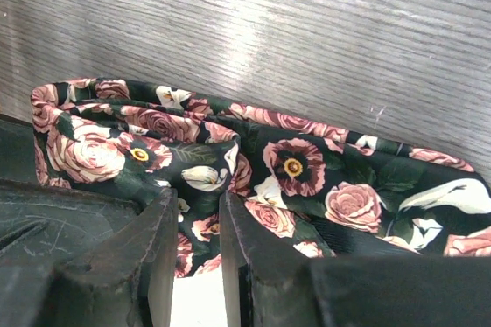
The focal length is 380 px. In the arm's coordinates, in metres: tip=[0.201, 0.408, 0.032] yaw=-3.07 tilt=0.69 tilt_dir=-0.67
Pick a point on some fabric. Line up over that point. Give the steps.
Fabric: pixel (134, 136)
Where the gripper would land: (197, 200)
Gap right in the image ≈ -0.018 m
Gap up in the image ≈ 0.027 m
Image right, in the arm's axes = (cos(yaw), sin(yaw)) = (cos(-3.07), sin(-3.07)) = (-0.997, -0.072)
Image up, in the arm's axes = (-sin(yaw), cos(yaw)) = (0.072, -0.997)
Move = gap right × image right + gap up × image up = -0.018 × (-0.997, -0.072) + 0.027 × (0.072, -0.997) = (0.020, -0.026) m
Goal = tip + move = (0.201, 0.408) + (0.020, -0.026) = (0.221, 0.382) m
Distance to move = √(0.020² + (-0.026)²) = 0.033 m
Lined up to begin with (within 0.02 m)? 0.033 ≥ 0.02, so no
